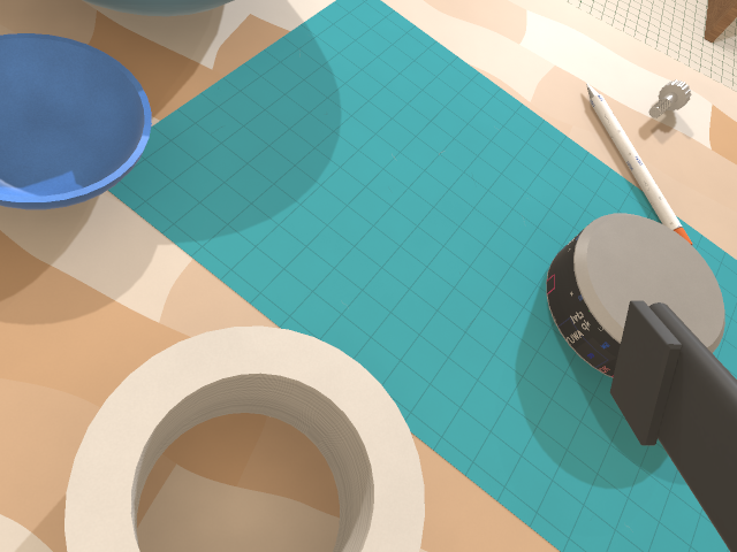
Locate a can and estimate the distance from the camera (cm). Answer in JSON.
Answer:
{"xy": [623, 275], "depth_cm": 30.1}

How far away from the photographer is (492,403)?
288 mm

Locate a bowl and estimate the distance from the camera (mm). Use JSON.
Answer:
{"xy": [66, 121], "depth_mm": 291}

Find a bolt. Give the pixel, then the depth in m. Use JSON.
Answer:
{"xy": [671, 98], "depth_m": 0.422}

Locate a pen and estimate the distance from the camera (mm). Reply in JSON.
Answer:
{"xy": [636, 163], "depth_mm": 388}

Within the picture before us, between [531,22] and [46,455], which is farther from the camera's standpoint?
[531,22]

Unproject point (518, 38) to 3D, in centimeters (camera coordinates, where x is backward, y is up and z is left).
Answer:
(-42.8, 16.4, -10.3)

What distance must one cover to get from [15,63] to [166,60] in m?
0.07

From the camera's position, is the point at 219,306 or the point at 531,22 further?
the point at 531,22

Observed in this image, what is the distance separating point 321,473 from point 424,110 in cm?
21.8

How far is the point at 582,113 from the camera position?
1.341 feet

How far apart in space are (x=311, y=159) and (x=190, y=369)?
0.15 metres

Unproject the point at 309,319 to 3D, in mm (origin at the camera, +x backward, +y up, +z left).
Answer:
(-283, -20, 27)

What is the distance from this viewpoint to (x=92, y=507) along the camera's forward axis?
18.1 cm

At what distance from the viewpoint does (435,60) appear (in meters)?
0.39

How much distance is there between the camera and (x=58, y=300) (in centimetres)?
25.5

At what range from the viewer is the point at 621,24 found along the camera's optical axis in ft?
6.33

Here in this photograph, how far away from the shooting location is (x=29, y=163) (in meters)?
0.28

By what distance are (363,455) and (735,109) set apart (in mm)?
412

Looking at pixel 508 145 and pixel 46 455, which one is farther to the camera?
pixel 508 145

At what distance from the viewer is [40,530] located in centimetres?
21.6
